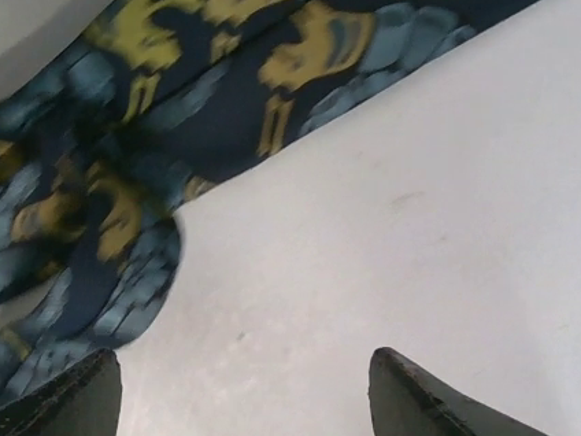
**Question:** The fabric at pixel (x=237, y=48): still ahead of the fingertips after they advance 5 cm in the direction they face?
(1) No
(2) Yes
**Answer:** (2)

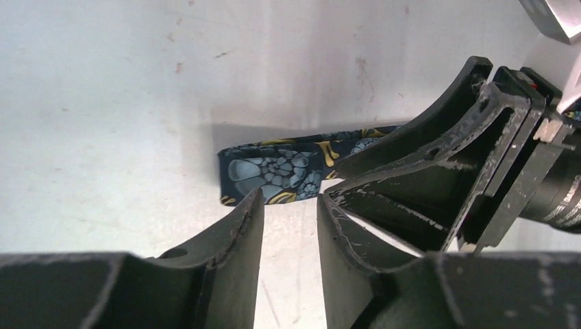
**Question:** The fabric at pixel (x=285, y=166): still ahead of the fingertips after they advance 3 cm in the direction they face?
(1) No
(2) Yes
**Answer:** (2)

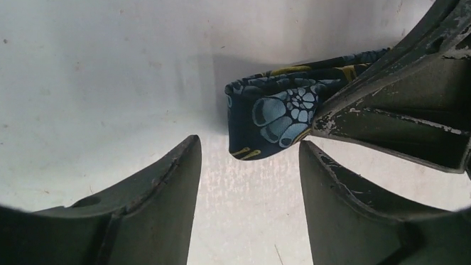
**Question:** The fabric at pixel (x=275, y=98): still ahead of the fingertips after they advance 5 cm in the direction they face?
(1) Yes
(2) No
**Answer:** (2)

